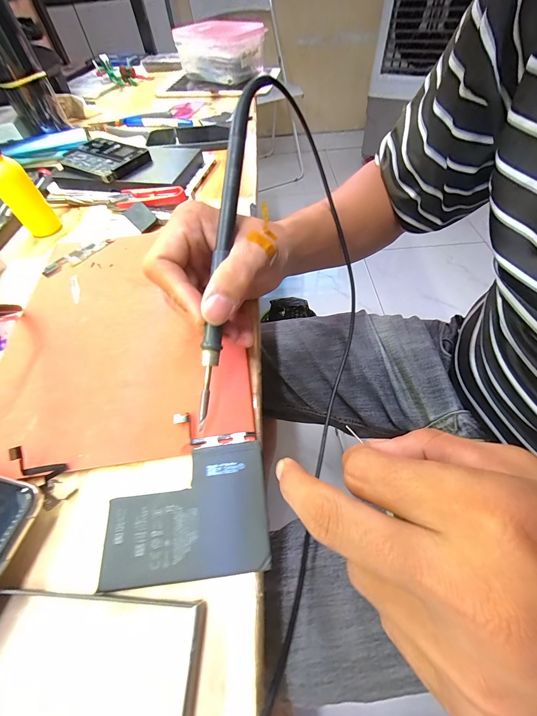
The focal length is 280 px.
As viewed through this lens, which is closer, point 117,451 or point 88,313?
point 117,451

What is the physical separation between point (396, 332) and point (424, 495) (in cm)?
35.9

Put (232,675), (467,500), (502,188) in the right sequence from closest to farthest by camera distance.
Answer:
(467,500), (232,675), (502,188)

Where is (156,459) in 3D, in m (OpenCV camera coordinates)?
(-0.070, 0.064, 0.177)

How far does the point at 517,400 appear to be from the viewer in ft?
0.837

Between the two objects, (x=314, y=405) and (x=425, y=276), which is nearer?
(x=314, y=405)

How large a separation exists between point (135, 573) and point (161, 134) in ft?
1.913

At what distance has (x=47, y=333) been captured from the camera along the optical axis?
0.239m

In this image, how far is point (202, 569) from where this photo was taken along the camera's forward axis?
5.71 inches

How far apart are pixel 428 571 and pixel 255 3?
5.864 feet

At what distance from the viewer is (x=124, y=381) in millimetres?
208

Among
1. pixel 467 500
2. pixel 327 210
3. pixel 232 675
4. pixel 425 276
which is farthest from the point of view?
pixel 425 276

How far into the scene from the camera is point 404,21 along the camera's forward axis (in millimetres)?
1143

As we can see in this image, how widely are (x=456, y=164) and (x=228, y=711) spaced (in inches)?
15.37

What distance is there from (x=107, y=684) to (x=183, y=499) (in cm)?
7.5

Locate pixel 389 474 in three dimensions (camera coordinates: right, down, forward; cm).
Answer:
(4.3, 4.2, 10.1)

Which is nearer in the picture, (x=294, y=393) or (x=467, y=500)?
(x=467, y=500)

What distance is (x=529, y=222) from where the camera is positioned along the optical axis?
19.9 centimetres

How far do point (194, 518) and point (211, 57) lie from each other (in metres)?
0.765

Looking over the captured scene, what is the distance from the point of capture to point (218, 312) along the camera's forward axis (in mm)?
165

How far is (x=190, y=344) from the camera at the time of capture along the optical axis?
22.3 centimetres

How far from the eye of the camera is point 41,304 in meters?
0.258

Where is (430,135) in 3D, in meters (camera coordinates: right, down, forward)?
(0.143, -0.197, 0.249)
